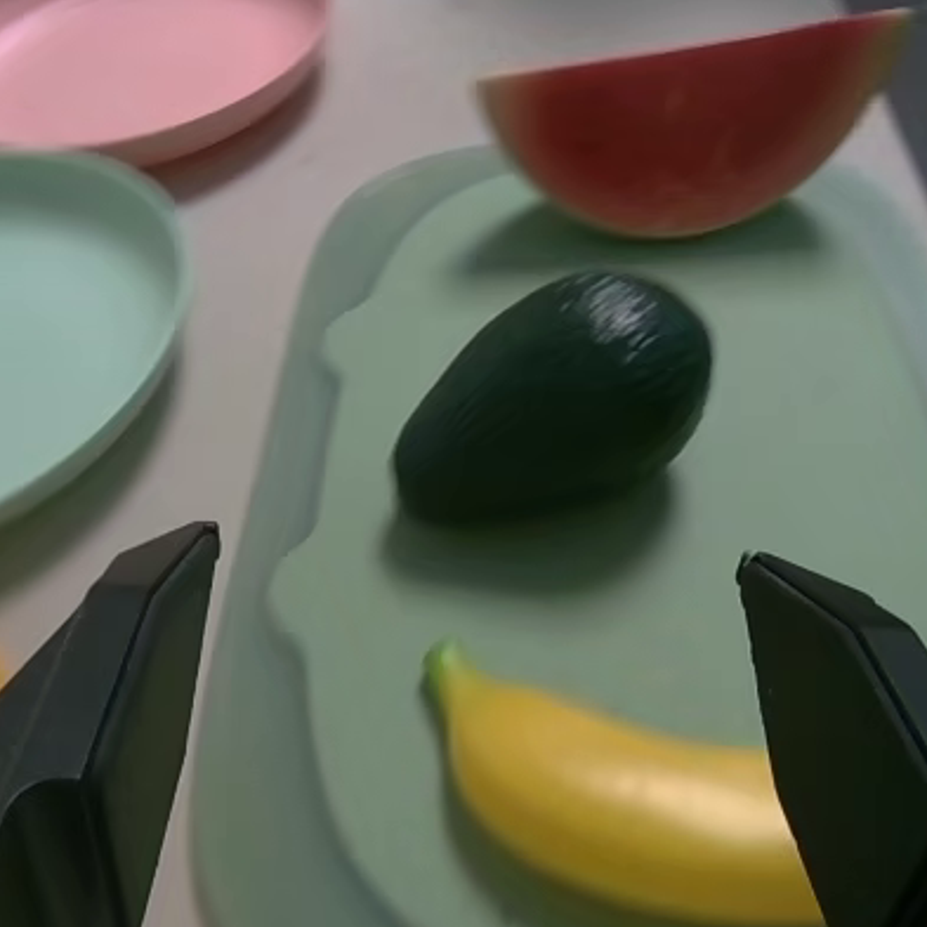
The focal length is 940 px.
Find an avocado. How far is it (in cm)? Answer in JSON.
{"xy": [572, 399], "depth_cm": 23.5}
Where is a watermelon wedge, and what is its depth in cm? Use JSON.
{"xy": [671, 142], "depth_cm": 31.0}
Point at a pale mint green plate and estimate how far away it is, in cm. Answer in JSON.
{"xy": [843, 454], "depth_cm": 27.8}
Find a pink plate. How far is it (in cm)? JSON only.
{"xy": [135, 57], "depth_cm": 45.3}
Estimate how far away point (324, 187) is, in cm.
38.7
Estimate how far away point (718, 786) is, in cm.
20.2
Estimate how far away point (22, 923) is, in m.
0.078
